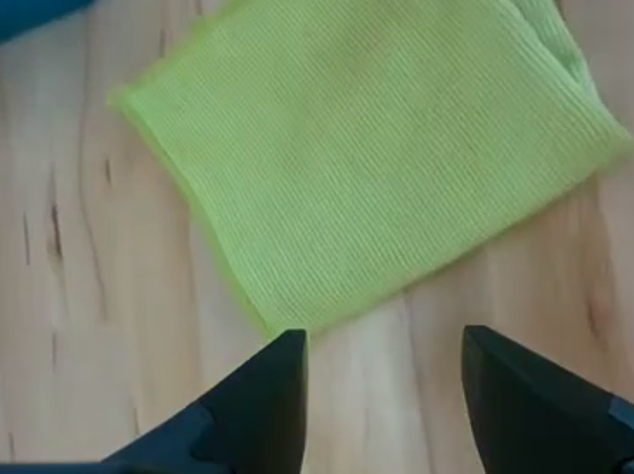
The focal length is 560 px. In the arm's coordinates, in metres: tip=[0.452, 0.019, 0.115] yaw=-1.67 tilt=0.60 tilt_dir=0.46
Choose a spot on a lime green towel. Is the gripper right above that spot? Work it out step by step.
Lime green towel: pixel (368, 116)
Where the gripper would land: (460, 347)
Offset right in the image ≈ -0.035 m
Offset up in the image ≈ 0.097 m
Image right, in the arm's axes = (cos(yaw), sin(yaw)) = (cos(-1.67), sin(-1.67)) = (-0.099, -0.995)
Image up, in the arm's axes = (-sin(yaw), cos(yaw)) = (0.995, -0.099)
Move = offset right × image right + offset up × image up = -0.035 × (-0.099, -0.995) + 0.097 × (0.995, -0.099) = (0.100, 0.025) m
Goal = tip + move = (0.452, 0.019) + (0.100, 0.025) = (0.552, 0.044) m
Length of the move = √(0.100² + 0.025²) = 0.103 m
Lined up (within 0.02 m)? 0.103 ≥ 0.02, so no
